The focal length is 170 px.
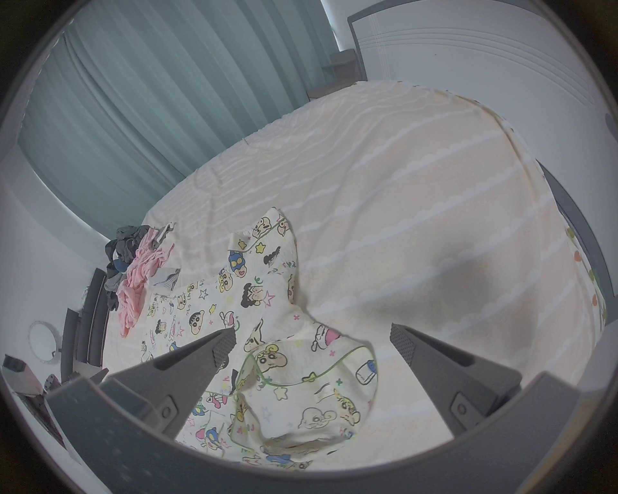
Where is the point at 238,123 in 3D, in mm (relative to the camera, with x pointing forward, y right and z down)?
(1026, -537, -935)

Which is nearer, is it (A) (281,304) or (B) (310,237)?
(A) (281,304)

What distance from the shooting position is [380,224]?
24.0cm

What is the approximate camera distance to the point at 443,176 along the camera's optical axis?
0.658 ft

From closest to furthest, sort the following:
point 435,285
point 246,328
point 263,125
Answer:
point 435,285 < point 246,328 < point 263,125

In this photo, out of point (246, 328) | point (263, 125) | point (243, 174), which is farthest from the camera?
point (263, 125)

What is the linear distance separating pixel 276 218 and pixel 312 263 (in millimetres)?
136

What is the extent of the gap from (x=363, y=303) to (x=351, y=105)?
523 millimetres

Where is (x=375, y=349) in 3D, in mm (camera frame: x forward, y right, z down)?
(180, 83, 127)

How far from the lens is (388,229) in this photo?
232 mm

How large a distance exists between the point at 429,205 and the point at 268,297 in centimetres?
26.9

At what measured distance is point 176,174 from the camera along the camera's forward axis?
1183 mm

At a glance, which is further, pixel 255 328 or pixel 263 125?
pixel 263 125

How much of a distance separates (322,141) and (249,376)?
0.582 meters

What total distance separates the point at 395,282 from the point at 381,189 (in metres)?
0.150

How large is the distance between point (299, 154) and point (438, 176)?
0.390 meters

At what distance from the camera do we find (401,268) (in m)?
0.207

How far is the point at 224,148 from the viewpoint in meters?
1.146

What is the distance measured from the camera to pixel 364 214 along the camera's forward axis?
0.259m

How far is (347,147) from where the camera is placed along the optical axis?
35.2 cm

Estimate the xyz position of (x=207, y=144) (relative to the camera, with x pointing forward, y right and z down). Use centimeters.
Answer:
(108.0, -81.2, -82.5)

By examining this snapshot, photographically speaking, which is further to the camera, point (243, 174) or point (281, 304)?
point (243, 174)

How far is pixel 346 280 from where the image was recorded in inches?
9.27
